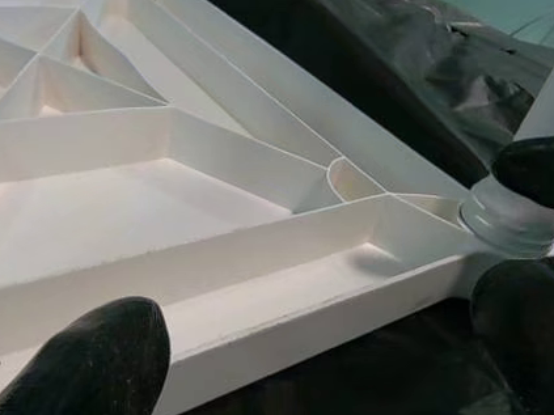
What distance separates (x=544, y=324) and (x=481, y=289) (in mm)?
20

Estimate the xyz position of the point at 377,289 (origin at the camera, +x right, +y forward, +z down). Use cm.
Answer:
(3.6, 18.7, 2.9)

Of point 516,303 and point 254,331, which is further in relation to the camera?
point 254,331

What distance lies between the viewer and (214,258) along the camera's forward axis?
193mm

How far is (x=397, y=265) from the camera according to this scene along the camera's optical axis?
251 mm

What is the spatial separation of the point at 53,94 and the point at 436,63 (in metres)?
0.328

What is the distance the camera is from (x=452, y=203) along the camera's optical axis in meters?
0.263

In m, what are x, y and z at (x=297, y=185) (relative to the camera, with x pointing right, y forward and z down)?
(0.011, 0.274, -0.011)

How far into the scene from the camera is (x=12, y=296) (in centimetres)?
14.4

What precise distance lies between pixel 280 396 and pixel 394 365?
2.10 inches

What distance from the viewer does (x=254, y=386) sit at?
188 mm

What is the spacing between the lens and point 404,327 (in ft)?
0.752

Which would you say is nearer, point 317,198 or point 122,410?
point 122,410

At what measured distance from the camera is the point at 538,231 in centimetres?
24.6

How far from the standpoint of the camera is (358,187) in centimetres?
28.2

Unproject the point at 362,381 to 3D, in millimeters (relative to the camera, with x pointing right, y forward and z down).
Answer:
(33, 203, 68)

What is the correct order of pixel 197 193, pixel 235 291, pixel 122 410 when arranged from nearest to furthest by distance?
pixel 122 410
pixel 235 291
pixel 197 193

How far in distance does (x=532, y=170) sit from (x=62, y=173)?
0.683 feet

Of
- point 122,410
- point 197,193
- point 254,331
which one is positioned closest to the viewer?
point 122,410

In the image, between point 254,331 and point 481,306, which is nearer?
point 481,306

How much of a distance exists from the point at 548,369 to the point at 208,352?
0.093 metres

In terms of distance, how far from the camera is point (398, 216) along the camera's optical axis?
0.251m
